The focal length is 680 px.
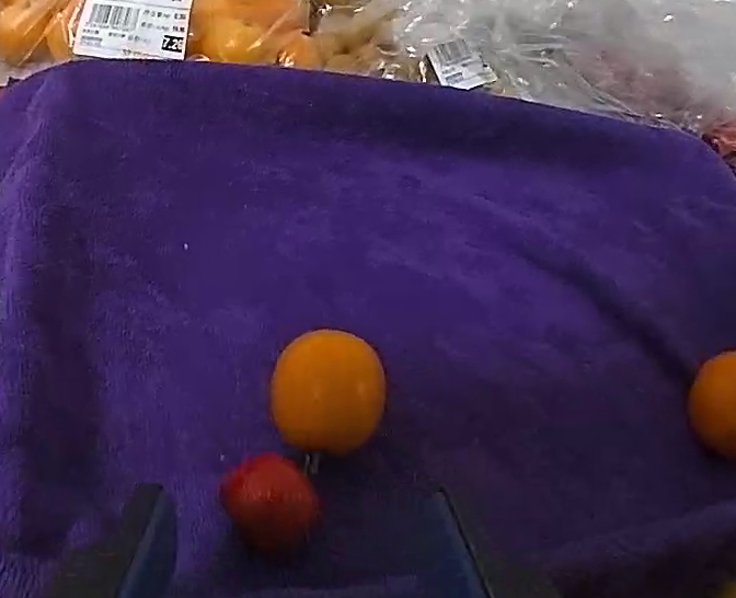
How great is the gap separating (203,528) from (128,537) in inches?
2.86

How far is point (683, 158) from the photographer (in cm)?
33.4

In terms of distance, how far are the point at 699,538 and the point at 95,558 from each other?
155 mm

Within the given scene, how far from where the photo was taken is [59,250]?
0.178 m

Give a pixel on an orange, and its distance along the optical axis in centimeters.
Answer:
[326,393], 17.0 centimeters

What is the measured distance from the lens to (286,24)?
0.304 meters

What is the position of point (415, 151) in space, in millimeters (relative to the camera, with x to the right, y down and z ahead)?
(21, -65, 292)

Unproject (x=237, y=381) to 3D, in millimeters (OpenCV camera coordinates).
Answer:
(-38, 24, 194)

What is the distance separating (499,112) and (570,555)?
8.24 inches

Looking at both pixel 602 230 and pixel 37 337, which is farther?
pixel 602 230

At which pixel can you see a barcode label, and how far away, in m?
(134,25), 0.277 m

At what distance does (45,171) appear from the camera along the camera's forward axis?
188mm

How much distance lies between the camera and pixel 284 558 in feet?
0.526

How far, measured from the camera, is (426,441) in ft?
0.654

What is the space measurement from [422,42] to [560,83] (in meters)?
0.075

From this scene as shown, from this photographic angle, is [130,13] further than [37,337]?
Yes

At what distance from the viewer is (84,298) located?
18.3 centimetres

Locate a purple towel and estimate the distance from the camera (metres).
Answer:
(368, 227), 0.258 metres

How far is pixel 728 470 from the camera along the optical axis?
8.80 inches

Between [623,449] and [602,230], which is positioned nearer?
[623,449]

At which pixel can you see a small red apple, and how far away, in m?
[267,503], 0.150 m
